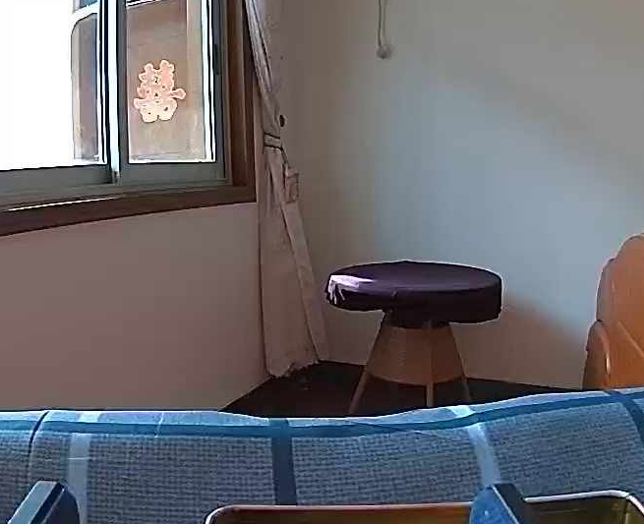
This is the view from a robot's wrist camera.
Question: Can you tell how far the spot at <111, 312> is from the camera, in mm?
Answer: around 1630 millimeters

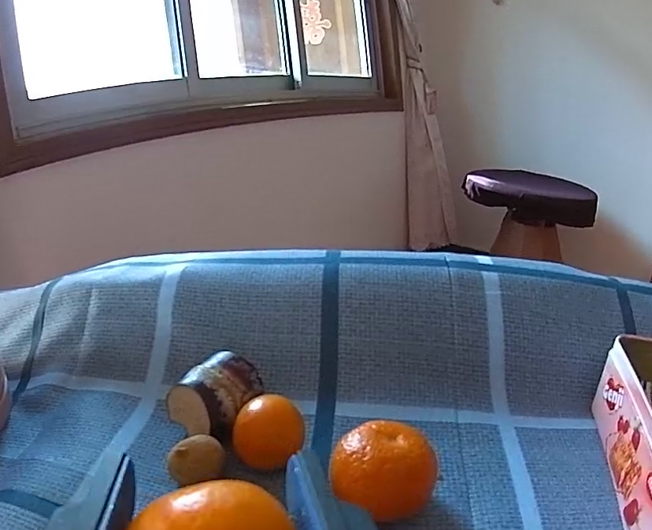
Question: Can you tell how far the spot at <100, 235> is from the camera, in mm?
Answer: around 1067 millimeters

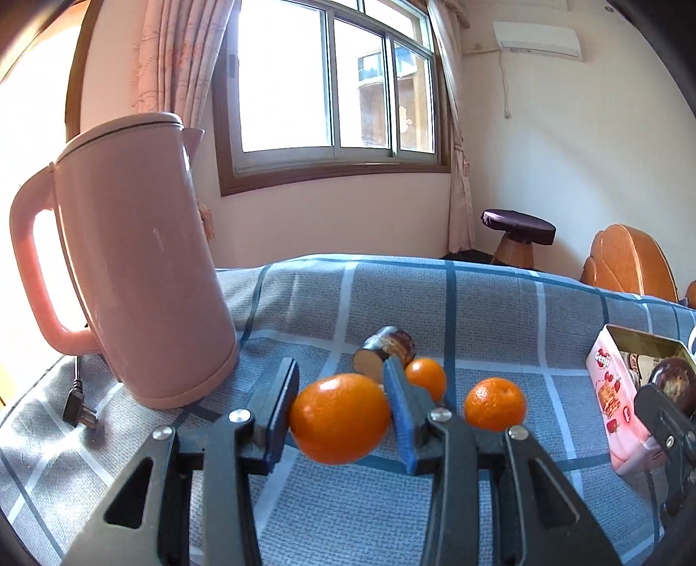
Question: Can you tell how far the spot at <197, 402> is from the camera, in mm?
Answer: around 193 millimeters

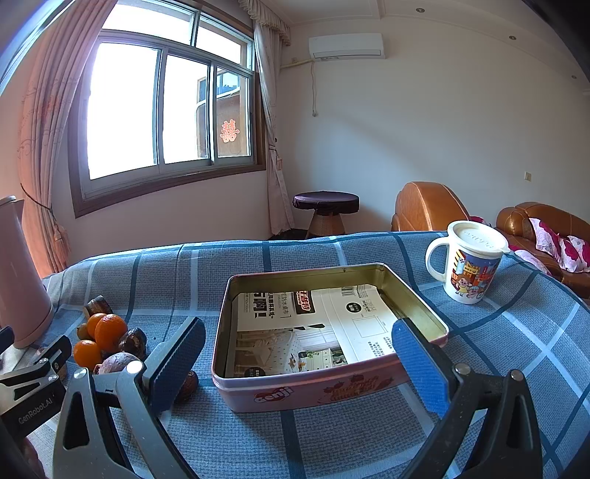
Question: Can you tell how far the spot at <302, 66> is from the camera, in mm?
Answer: around 1901 millimeters

